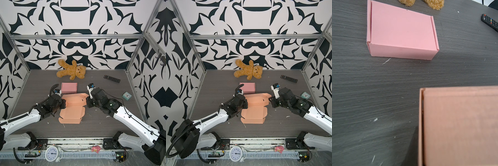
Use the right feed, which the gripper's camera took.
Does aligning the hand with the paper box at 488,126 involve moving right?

yes

